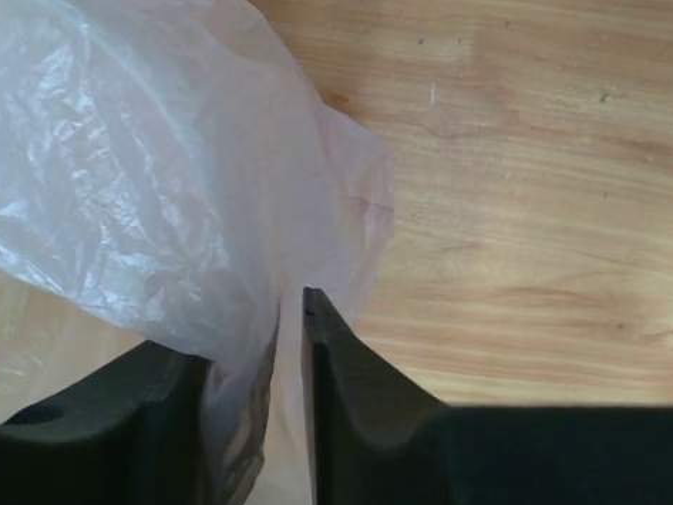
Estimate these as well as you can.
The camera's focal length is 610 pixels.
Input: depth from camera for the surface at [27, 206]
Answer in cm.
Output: Around 9.8cm.
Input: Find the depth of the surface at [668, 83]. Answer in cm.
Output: The depth is 33.8cm.
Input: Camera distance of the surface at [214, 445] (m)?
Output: Roughly 0.106m.
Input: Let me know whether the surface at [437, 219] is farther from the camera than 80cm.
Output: No.
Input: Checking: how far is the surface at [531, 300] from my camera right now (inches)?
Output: 14.8in or so.
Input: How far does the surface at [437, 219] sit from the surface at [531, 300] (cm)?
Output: That's roughly 7.6cm.
